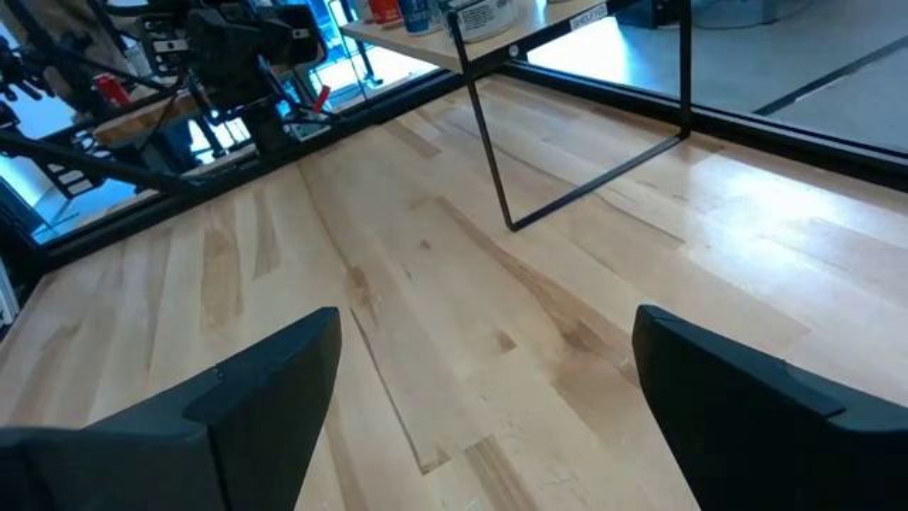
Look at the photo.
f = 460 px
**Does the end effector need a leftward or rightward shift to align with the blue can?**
Left

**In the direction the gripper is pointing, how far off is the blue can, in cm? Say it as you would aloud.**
Thirty-eight centimetres

